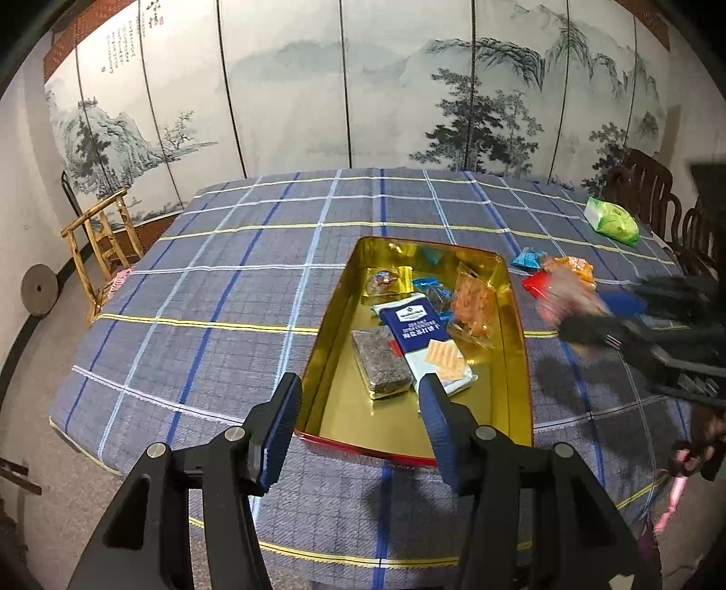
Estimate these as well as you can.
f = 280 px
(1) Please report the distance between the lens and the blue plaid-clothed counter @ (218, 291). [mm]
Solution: roughly 346 millimeters
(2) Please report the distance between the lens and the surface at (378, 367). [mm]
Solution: roughly 230 millimeters
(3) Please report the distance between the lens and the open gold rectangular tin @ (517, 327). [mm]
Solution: roughly 224 millimeters
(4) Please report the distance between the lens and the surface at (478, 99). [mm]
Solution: roughly 814 millimeters
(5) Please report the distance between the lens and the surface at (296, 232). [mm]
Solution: roughly 435 millimeters
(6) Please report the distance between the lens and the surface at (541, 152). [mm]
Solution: roughly 960 millimeters
